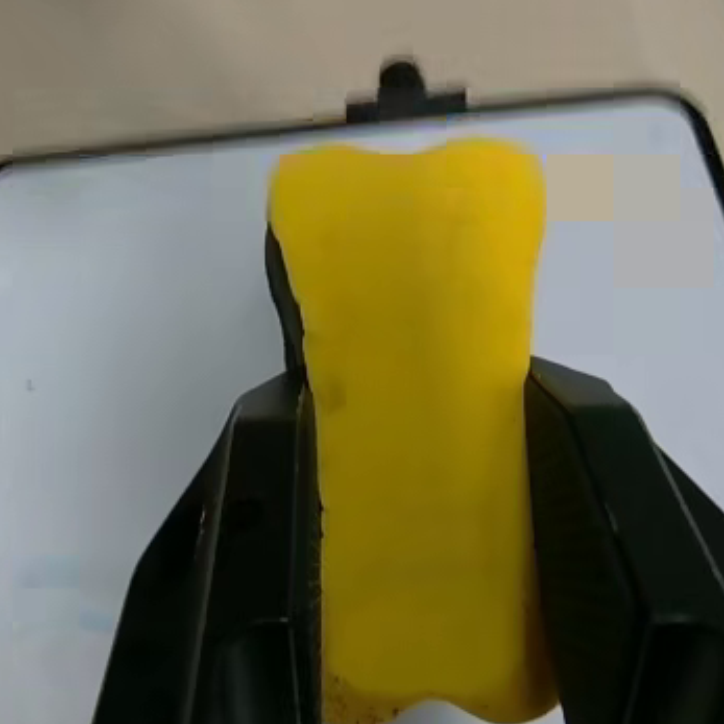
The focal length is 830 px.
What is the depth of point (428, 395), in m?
0.091
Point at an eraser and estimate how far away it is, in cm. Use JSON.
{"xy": [420, 449], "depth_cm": 8.9}
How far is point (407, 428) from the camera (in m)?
0.089
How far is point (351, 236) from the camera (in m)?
0.099
